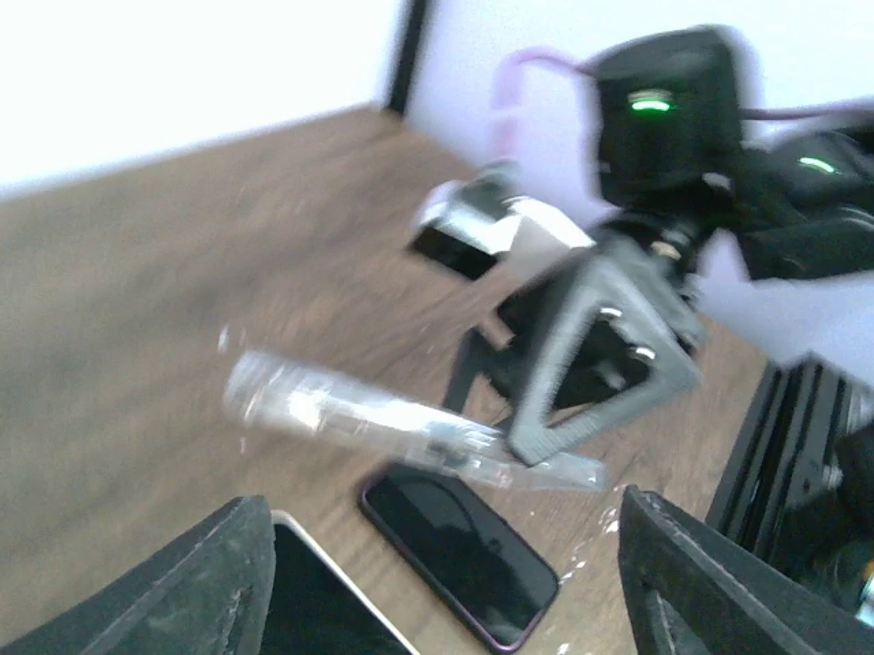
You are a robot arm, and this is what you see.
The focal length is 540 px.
Query: How far is the black phone case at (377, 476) beyond where the jaws currently end, along the gripper axis (centimetres)?
Result: Roughly 25.4 cm.
Query: How far apart sideways are the gripper tips and the black phone case, and in what direction (centimetres)?
Result: Left: 5.1 cm.
